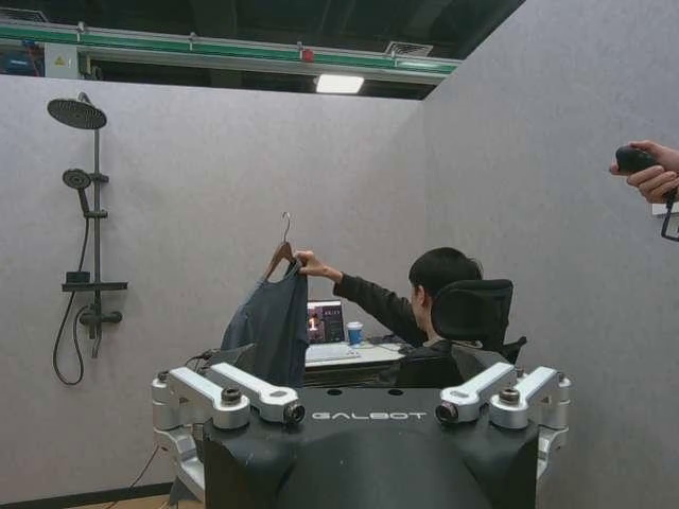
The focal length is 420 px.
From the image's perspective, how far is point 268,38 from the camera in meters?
4.959

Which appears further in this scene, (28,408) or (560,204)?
(28,408)

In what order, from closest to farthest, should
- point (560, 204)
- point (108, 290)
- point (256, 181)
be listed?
point (560, 204), point (108, 290), point (256, 181)

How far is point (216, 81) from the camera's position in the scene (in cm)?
456.2

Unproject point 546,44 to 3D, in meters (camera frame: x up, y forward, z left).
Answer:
(0.776, 1.496, -0.771)

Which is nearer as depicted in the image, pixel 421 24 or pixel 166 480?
pixel 166 480

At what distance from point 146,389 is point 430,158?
199.8 cm

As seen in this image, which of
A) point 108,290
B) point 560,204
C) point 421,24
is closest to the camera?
point 560,204

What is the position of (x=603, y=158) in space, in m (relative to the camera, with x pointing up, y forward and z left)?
(0.306, 1.279, -0.833)

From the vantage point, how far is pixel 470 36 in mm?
5257

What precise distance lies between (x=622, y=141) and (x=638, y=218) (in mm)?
231

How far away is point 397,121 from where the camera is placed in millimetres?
2495

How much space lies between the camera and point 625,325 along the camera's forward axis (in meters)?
1.213

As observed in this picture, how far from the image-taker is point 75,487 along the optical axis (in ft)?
6.761

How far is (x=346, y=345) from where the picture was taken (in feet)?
7.115

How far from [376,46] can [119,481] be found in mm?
5192

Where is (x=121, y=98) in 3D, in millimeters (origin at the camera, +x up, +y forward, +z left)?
(839, 2172, 1123)

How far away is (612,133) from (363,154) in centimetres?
139.5

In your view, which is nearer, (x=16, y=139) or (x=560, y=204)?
(x=560, y=204)

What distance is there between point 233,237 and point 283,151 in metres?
0.560

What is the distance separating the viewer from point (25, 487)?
2015 millimetres

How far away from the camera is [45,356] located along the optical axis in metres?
2.053

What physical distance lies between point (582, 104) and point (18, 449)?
9.325 feet
